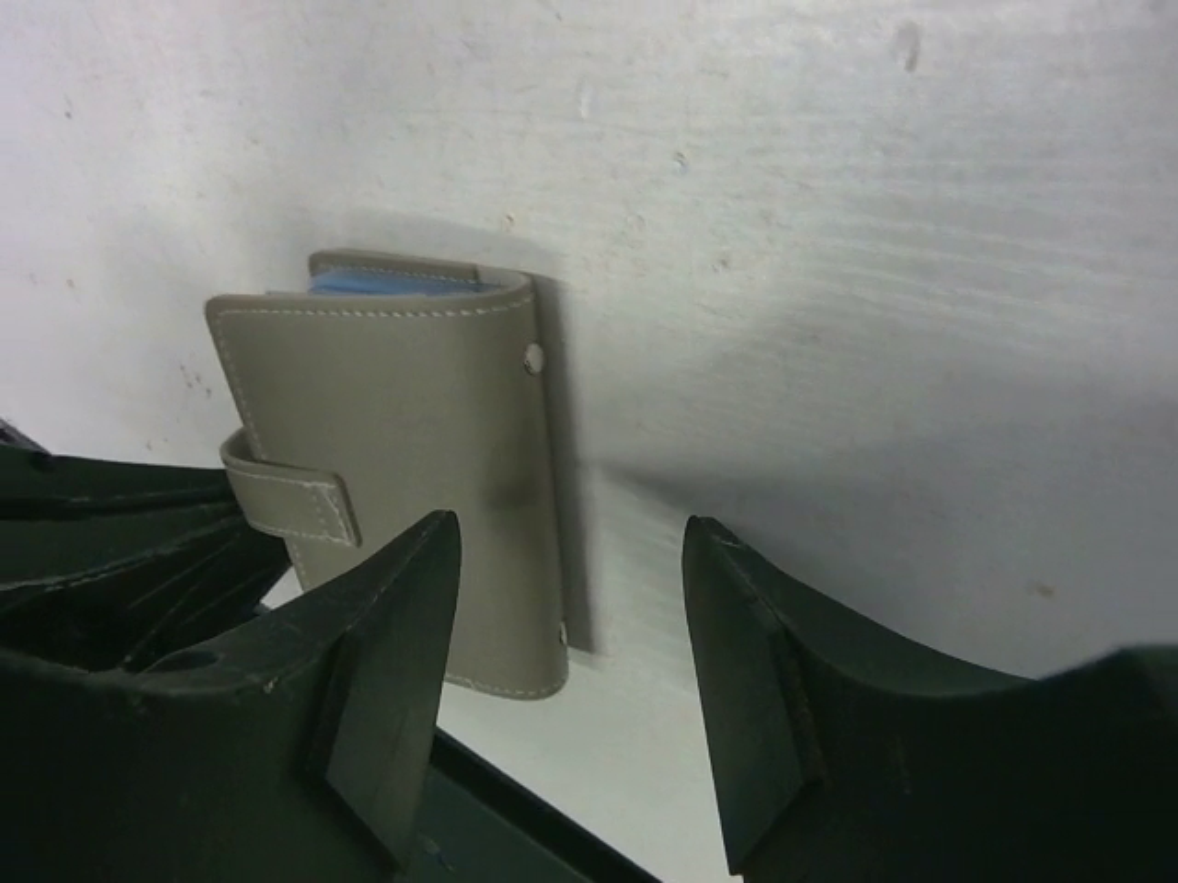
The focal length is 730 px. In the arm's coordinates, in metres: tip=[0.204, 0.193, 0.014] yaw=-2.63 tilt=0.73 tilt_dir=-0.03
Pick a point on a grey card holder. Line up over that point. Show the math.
Grey card holder: at (387, 387)
Spot straight below the gripper: (616, 495)
Gap right in the picture ≈ -0.039 m
Gap up in the picture ≈ 0.025 m
Picture right, in the arm's axes = (cos(yaw), sin(yaw)) = (cos(-2.63), sin(-2.63)) = (-0.872, -0.490)
Picture up, in the arm's axes = (-sin(yaw), cos(yaw)) = (0.490, -0.872)
Move = gap right × picture right + gap up × picture up = -0.039 × (-0.872, -0.490) + 0.025 × (0.490, -0.872) = (0.046, -0.003) m
New position = tip + move = (0.204, 0.193) + (0.046, -0.003) = (0.250, 0.190) m
Distance to move = √(0.046² + (-0.003)²) = 0.046 m
Lined up before the move (within 0.02 m)? 0.046 ≥ 0.02, so no
